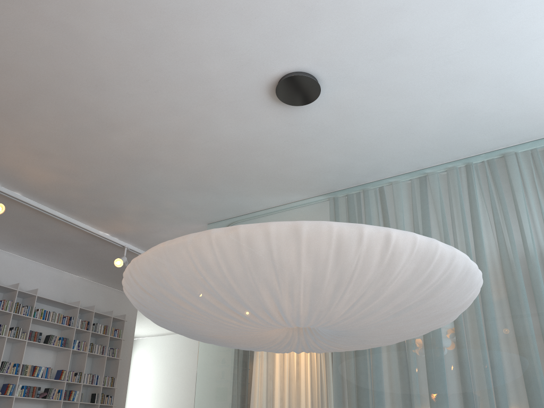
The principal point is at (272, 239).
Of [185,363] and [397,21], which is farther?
[185,363]

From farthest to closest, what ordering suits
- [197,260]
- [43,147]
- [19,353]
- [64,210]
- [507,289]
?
[19,353] → [64,210] → [43,147] → [507,289] → [197,260]

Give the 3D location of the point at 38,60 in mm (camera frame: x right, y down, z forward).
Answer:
(-1172, -896, 2358)

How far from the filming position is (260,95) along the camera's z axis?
2570 millimetres

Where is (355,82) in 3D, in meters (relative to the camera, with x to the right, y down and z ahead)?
(0.44, -0.83, 2.47)

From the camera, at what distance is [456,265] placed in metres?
1.53

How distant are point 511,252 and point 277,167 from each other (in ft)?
5.13

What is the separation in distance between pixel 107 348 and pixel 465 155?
169 inches

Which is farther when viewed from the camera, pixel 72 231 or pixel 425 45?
pixel 72 231

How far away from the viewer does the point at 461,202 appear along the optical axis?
3012 millimetres

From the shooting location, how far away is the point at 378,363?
292cm

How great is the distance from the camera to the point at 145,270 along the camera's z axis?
1.61 meters

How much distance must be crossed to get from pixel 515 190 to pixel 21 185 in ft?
11.2

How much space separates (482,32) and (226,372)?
105 inches

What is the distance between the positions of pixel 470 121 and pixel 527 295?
1043mm

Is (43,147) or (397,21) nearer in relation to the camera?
(397,21)

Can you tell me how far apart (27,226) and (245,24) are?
120 inches

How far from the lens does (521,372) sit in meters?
2.52

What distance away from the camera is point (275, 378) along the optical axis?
128 inches

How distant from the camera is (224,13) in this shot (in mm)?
2081

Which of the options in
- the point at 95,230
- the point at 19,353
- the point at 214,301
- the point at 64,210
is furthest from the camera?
the point at 19,353

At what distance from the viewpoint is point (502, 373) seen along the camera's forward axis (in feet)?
8.40

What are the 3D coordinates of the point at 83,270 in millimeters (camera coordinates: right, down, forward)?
(-2113, 346, 5270)
